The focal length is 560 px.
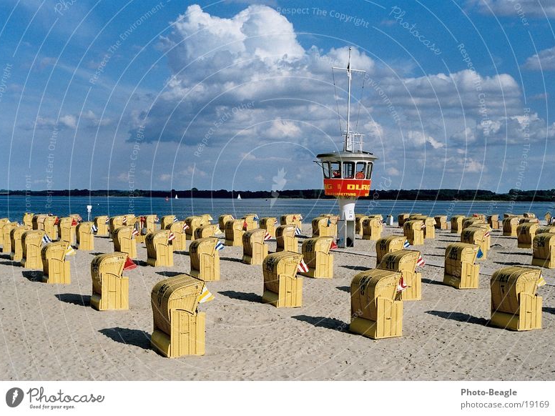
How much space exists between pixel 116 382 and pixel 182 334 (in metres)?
2.70

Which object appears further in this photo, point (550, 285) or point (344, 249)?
point (344, 249)

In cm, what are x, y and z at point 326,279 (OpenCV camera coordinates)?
(190, 279, 2183)

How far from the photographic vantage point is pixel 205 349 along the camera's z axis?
41.9 ft

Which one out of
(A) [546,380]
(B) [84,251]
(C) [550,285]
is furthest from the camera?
(B) [84,251]

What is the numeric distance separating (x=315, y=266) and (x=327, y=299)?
377 centimetres

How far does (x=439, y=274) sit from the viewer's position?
76.1 feet

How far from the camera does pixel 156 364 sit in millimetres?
11523

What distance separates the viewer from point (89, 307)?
16547 millimetres

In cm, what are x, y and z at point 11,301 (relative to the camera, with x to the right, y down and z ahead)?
(-824, 289, 1739)

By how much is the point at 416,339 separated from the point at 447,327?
63.9 inches

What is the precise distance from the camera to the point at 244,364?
1162cm

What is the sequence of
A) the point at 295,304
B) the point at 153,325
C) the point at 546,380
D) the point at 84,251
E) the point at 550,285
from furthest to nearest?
the point at 84,251 → the point at 550,285 → the point at 295,304 → the point at 153,325 → the point at 546,380

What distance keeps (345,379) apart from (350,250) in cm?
2080

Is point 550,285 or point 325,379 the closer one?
point 325,379

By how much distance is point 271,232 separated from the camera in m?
37.3

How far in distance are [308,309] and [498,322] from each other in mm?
5256

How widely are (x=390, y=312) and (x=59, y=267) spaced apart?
12.5m

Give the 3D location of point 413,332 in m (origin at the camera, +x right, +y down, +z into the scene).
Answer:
(3.40, 3.13, 14.09)

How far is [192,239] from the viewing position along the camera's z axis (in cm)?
3609

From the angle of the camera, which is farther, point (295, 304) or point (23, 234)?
point (23, 234)

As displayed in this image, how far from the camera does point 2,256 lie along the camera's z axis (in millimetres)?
28328

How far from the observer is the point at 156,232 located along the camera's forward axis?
24.9 metres
